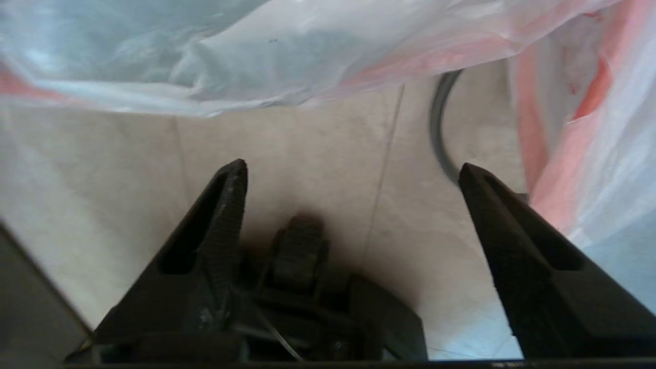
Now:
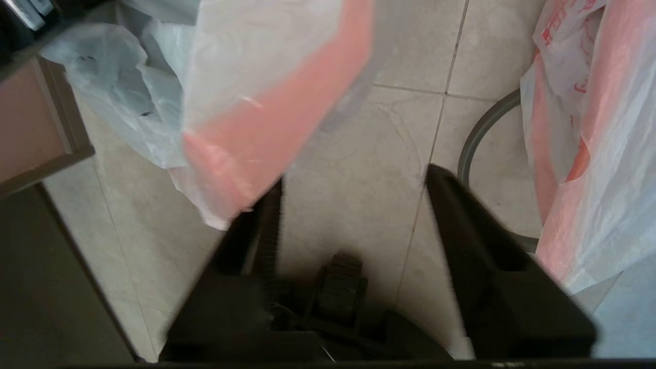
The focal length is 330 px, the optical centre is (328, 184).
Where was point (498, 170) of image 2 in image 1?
[475, 116]
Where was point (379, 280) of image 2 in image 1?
[344, 242]
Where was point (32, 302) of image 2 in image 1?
out of view
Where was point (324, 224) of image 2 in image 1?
[280, 182]
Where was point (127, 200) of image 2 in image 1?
[48, 160]
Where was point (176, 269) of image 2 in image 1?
[119, 238]
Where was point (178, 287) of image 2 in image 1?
[124, 257]
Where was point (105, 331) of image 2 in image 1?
[51, 306]
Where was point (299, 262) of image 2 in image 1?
[255, 226]
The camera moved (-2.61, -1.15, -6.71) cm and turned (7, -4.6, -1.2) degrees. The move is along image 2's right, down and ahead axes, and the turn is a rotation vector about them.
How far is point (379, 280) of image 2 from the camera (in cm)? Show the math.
In image 1: (344, 242)
Lens distortion: small
With the camera's turn undone = (344, 242) rotated by (-7, 4.6, 1.2) degrees = (370, 286)
Disparity in x = 370 − 379 = -9 px, too small to triangulate
Depth ≈ 60.0 cm
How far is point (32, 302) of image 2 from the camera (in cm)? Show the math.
In image 1: out of view, so can't triangulate
Depth ≈ 75.7 cm
